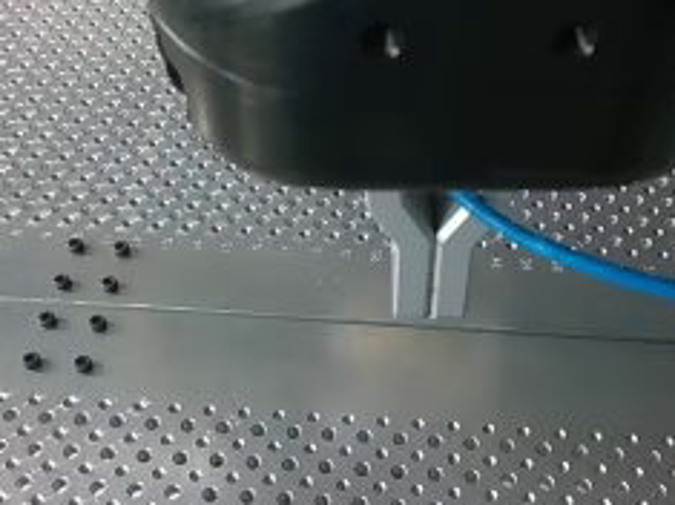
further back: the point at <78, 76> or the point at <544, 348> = point at <78, 76>
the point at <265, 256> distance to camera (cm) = 57.6
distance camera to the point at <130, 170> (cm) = 63.0
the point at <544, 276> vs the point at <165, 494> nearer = point at <165, 494>
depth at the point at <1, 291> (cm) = 55.9
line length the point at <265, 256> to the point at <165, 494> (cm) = 17.1
